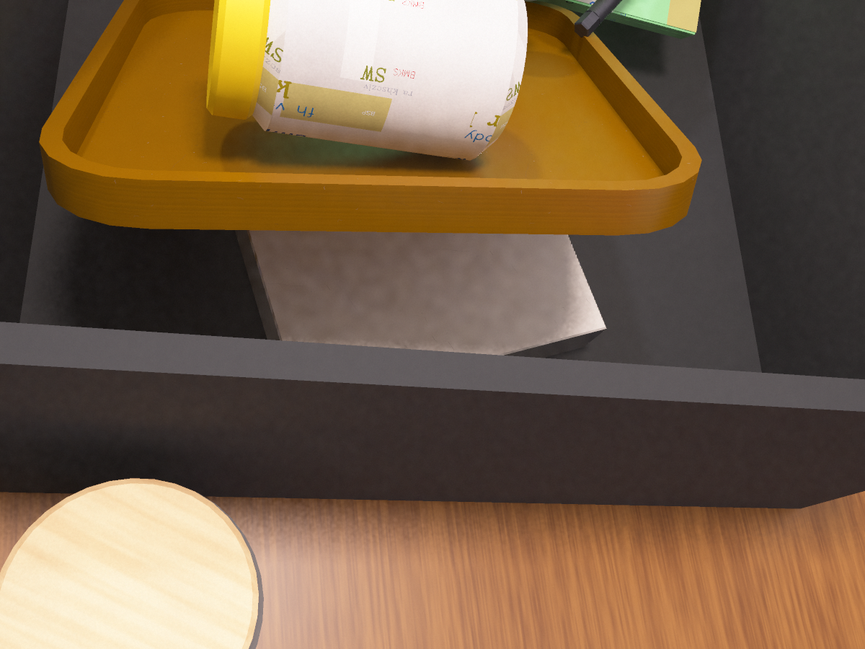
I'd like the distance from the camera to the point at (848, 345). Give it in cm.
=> 42.5
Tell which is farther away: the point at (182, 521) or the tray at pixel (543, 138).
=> tray at pixel (543, 138)
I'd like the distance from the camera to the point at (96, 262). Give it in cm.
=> 41.0
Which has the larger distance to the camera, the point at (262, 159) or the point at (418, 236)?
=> point at (418, 236)
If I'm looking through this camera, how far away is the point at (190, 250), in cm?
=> 42.4
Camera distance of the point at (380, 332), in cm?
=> 40.4
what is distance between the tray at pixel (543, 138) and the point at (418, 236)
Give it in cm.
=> 9.3
